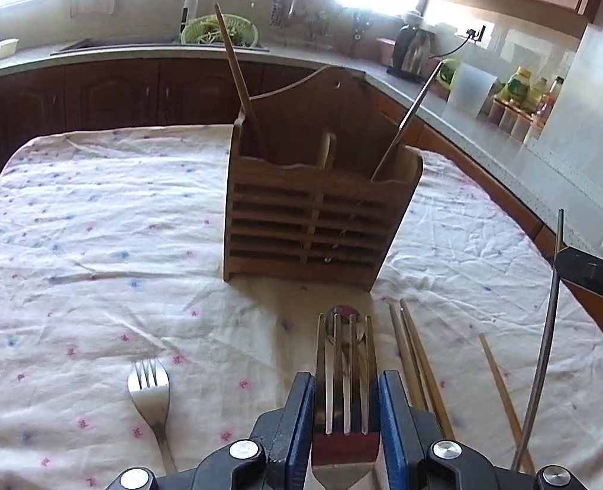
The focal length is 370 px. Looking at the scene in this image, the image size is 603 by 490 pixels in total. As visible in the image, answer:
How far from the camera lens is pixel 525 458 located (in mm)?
214

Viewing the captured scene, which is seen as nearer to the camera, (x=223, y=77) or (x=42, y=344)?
(x=42, y=344)

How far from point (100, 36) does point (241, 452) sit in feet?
6.103

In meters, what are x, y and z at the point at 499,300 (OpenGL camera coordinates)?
(0.228, -0.060, -0.375)

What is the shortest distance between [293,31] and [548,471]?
1.707 metres

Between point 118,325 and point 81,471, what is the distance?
4.72 inches

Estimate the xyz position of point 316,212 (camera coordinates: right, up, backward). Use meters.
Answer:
(0.011, 0.026, -0.289)

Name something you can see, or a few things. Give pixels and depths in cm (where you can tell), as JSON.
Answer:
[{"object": "steel fork", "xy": [344, 374], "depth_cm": 11.2}, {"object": "white flowered cloth", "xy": [64, 268], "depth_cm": 29.0}, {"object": "wooden slatted utensil holder", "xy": [319, 209], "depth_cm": 28.7}, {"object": "spoon", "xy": [357, 327]}]

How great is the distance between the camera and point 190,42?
1.229 metres

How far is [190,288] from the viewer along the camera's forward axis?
1.002ft

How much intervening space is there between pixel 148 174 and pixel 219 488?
1.475 ft

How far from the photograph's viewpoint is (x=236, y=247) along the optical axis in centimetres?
30.4

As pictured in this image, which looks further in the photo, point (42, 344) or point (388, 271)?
point (388, 271)

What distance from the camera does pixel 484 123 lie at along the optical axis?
3.244 feet

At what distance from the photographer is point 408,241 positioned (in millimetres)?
433

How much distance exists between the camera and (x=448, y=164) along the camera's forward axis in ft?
2.156

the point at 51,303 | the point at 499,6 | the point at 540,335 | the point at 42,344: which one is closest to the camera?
the point at 42,344

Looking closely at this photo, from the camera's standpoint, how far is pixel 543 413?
9.97 inches
